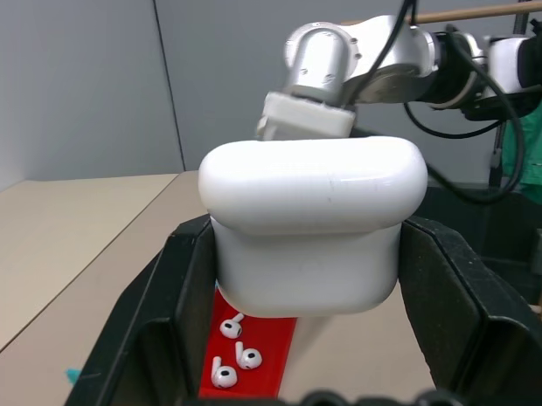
Depth comparison of the spot at pixel x=3, y=190 and the spot at pixel x=403, y=185: the farther is the spot at pixel x=3, y=190.
Depth comparison of the spot at pixel x=426, y=244 and the spot at pixel x=31, y=331: the farther is the spot at pixel x=31, y=331.
